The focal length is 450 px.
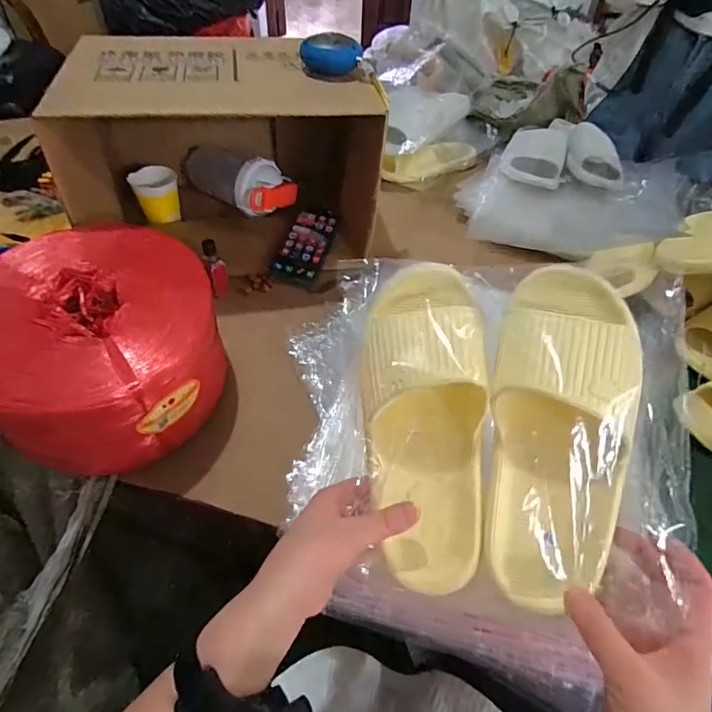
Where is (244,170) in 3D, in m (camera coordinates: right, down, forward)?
(-0.176, -0.294, 0.718)

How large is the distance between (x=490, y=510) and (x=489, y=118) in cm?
96.0

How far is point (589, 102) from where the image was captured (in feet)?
3.45

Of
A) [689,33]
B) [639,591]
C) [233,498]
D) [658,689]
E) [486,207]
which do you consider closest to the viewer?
[658,689]

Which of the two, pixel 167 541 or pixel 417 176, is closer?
pixel 167 541

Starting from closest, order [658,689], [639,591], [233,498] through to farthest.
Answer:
[658,689] → [639,591] → [233,498]

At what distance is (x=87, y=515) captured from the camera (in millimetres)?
447

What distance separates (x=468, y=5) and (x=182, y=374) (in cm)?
240.6

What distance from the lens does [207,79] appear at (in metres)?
0.59

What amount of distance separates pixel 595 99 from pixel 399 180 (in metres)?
0.54

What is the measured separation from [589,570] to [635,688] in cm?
6.7

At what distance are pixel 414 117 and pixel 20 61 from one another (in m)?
2.10

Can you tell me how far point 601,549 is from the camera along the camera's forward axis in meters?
0.32

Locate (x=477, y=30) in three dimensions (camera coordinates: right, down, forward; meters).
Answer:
(0.565, -1.515, 2.115)

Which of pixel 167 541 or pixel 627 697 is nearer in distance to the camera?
pixel 627 697

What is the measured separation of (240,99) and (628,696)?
67.1cm

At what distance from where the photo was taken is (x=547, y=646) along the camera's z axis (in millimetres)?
371

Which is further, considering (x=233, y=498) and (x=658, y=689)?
(x=233, y=498)

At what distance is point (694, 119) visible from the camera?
2.999ft

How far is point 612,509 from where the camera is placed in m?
0.32

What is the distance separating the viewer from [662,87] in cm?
92.1

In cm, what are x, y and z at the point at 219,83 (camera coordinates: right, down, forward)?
(-17.5, -35.0, 58.3)

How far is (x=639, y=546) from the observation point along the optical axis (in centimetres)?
31.8
